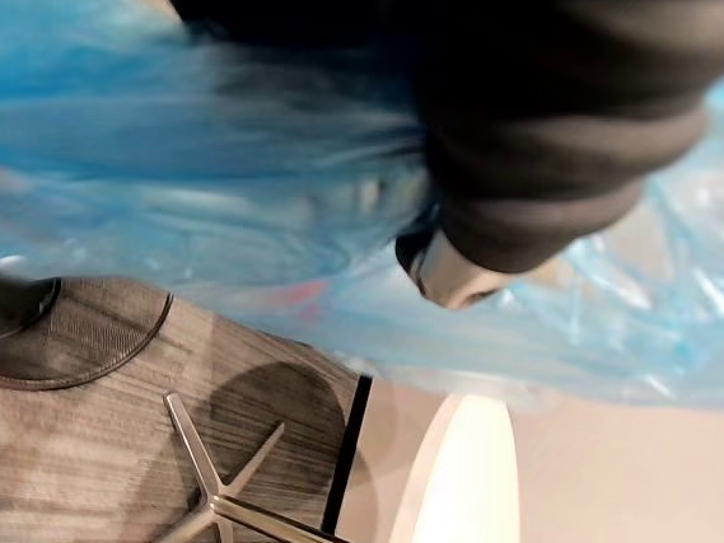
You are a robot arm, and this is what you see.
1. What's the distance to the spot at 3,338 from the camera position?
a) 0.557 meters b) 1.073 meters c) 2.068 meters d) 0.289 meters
a
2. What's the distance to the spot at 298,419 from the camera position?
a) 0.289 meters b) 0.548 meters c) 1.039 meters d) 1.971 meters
c
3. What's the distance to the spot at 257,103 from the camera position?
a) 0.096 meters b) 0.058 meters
a
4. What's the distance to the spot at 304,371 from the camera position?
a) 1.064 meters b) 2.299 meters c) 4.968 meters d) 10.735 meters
a
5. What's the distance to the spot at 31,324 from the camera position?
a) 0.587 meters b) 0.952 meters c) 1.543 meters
a
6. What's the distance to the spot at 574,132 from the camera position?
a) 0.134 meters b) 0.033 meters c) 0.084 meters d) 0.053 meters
d
